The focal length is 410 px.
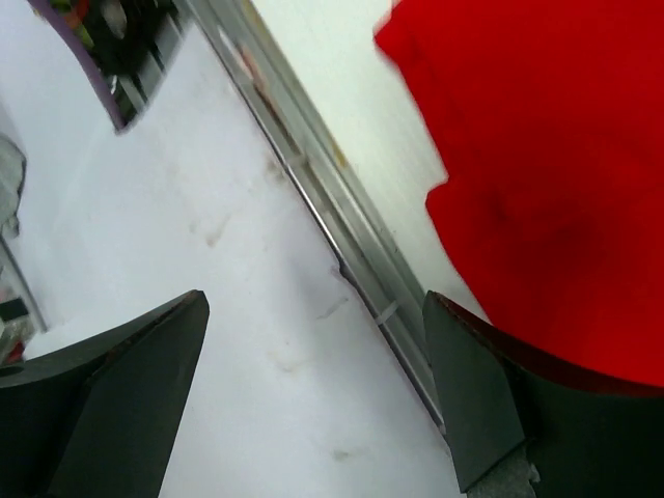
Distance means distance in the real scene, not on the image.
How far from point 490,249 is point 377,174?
0.062 m

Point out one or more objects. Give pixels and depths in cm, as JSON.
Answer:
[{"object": "red hem", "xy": [549, 156], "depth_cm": 14.4}]

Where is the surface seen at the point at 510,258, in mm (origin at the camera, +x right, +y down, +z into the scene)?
(71, 1, 162)

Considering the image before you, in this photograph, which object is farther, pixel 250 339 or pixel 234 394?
pixel 234 394

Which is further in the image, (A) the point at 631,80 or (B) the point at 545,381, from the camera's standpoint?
(A) the point at 631,80

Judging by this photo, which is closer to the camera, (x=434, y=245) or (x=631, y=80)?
(x=631, y=80)

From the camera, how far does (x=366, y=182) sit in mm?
195

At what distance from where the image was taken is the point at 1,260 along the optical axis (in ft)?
1.694

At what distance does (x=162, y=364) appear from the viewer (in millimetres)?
110

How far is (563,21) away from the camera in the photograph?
0.130 meters

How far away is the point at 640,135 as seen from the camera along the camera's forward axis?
0.418ft

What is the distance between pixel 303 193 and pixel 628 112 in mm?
140

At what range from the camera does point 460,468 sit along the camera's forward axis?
0.359ft

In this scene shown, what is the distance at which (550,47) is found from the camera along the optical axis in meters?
0.134

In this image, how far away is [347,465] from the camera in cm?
25.8

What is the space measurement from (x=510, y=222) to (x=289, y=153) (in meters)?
0.114

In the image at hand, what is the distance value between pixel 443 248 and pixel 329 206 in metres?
0.062

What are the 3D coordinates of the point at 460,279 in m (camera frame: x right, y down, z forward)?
(0.058, 0.011, 0.183)
